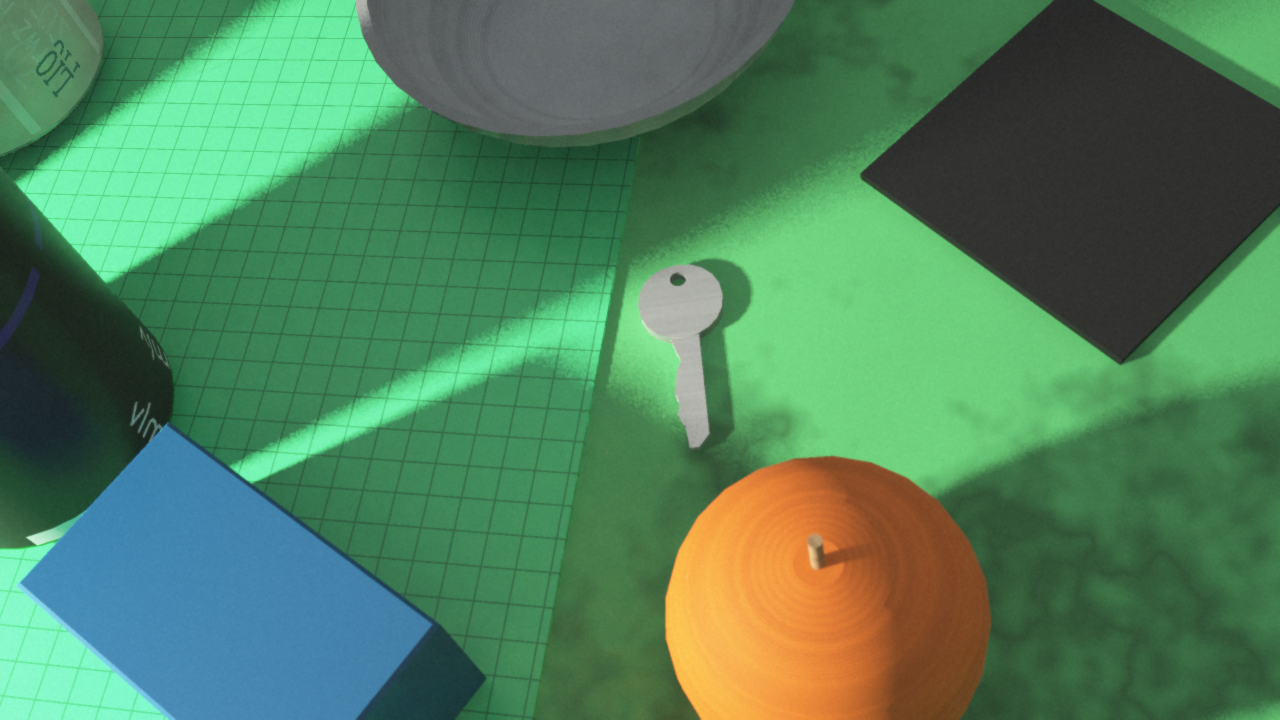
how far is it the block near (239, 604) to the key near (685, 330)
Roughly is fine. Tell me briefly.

About 0.12 m apart.

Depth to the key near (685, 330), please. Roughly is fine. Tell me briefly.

Maybe 0.34 m.

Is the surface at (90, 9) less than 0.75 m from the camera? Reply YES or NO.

YES

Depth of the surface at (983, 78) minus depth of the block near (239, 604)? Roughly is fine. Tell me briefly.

Something like 0.08 m.

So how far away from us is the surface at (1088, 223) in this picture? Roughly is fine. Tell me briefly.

Approximately 0.33 m.

